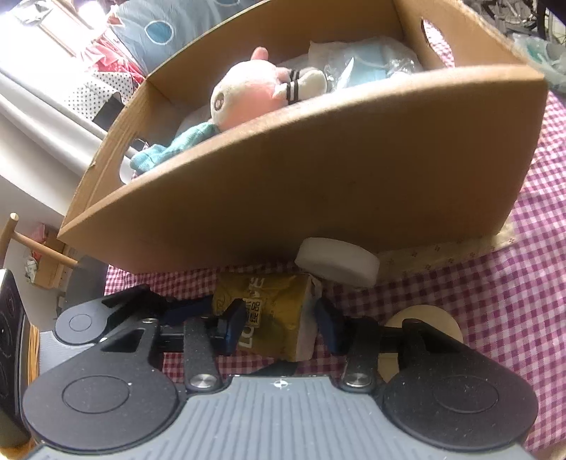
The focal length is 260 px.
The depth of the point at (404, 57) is 19.9 centimeters.
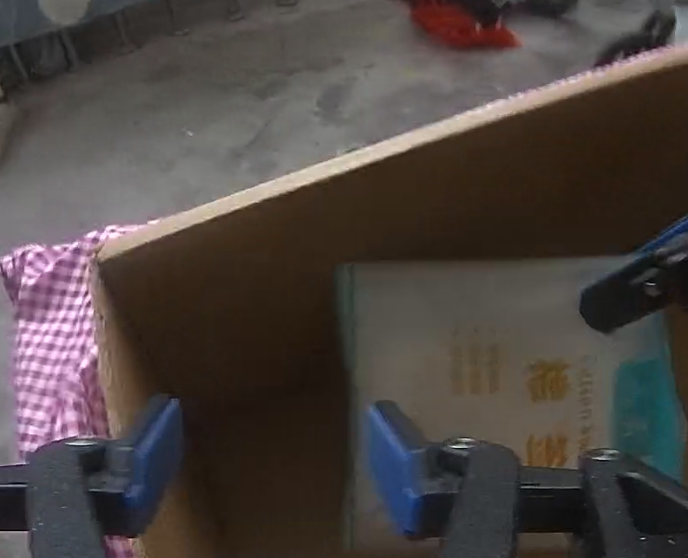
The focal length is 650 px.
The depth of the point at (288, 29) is 146.4 centimeters.
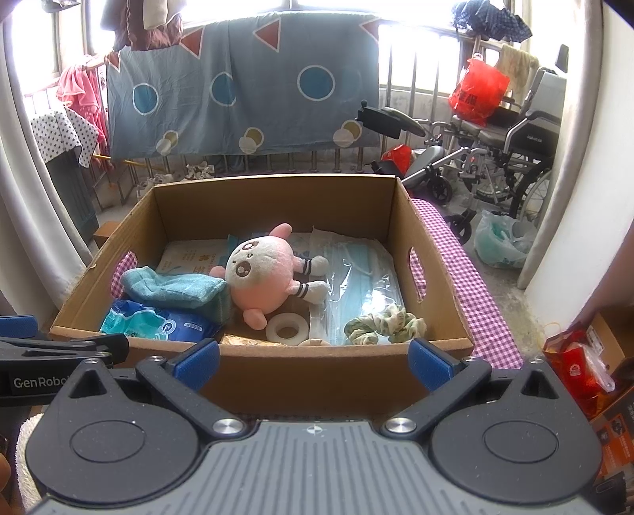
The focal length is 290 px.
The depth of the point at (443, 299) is 24.1 centimeters.
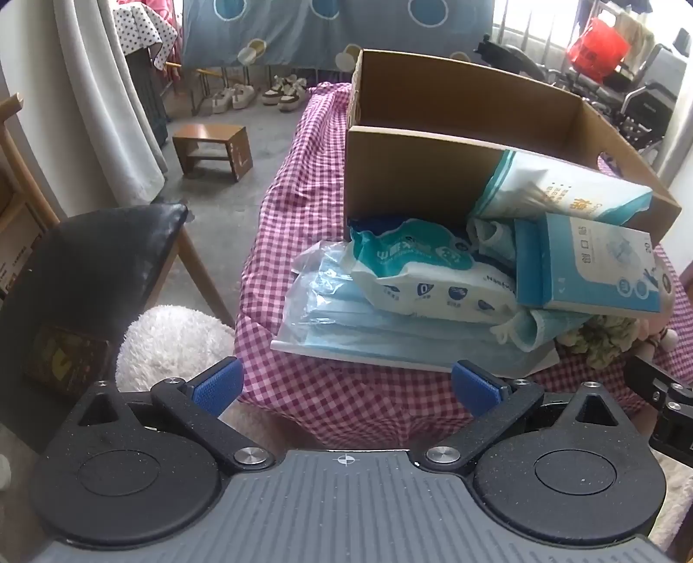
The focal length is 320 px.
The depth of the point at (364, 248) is 22.5 centimeters.
